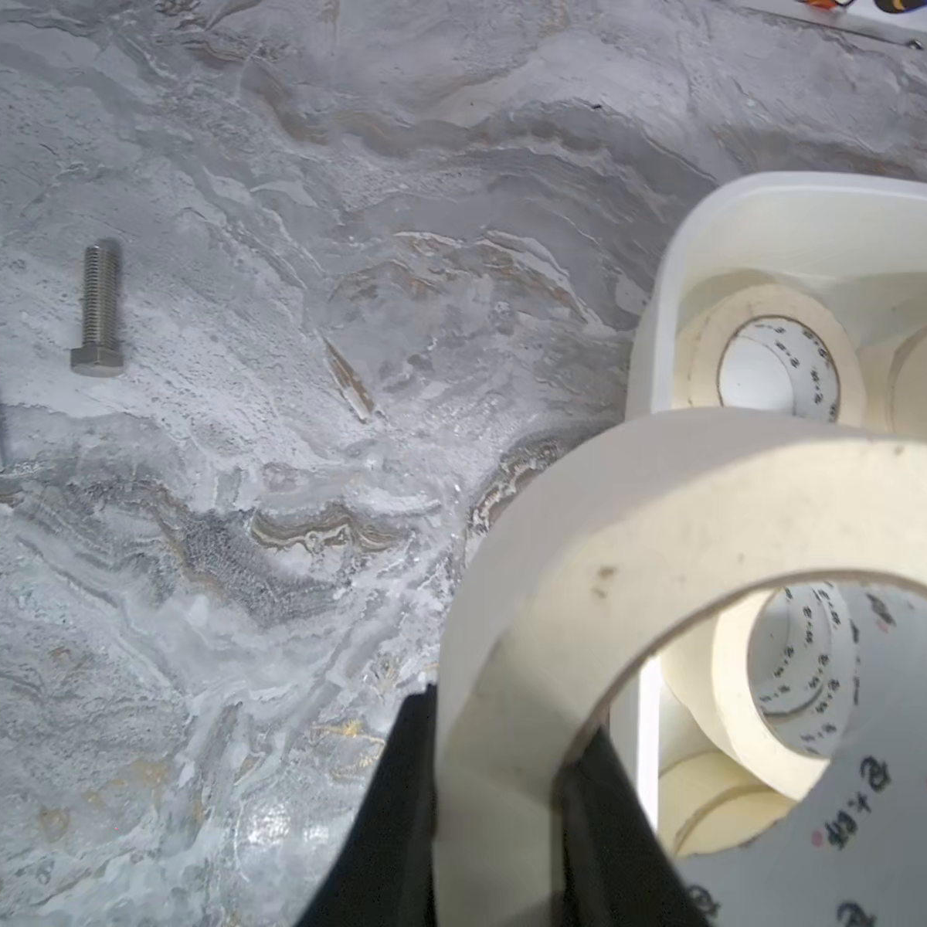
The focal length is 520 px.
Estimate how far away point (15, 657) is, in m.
0.26
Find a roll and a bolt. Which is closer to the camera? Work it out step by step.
Roll: at (748, 500), depth: about 6.9 cm
Bolt: at (93, 358), depth: about 26.0 cm
Depths: 6.9 < 26.0
Closer to the camera: roll
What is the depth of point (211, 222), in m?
0.30
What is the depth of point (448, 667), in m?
0.09
